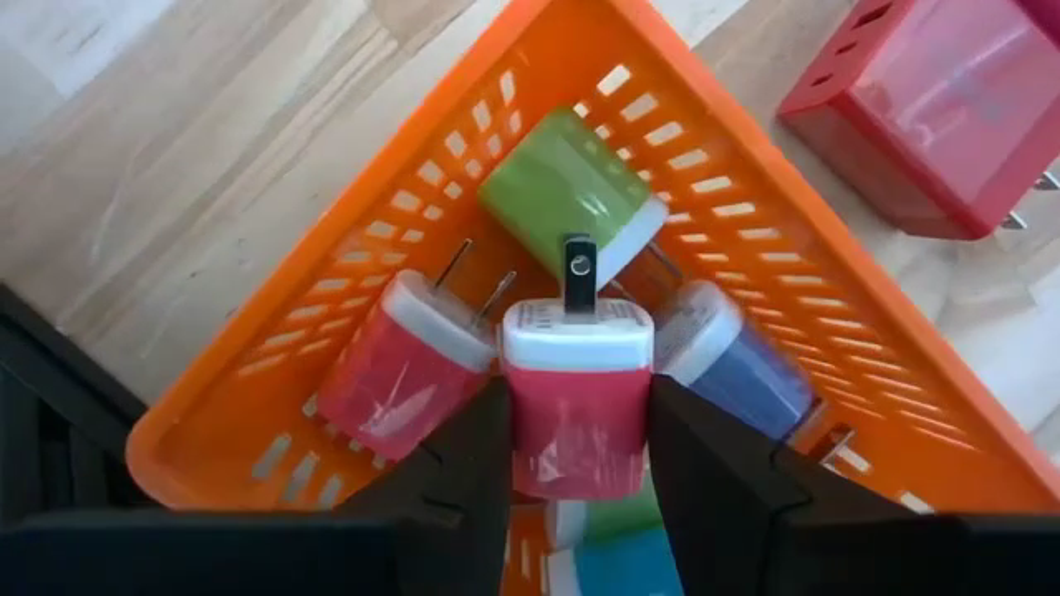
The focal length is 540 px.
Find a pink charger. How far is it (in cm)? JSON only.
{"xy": [575, 341], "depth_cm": 8.6}
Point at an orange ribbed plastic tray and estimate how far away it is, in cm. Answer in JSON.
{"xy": [234, 446], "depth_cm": 9.2}
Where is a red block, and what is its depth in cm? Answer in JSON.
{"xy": [921, 105], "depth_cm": 12.0}
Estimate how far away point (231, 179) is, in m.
0.127
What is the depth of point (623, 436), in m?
0.091
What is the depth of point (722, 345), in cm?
11.8
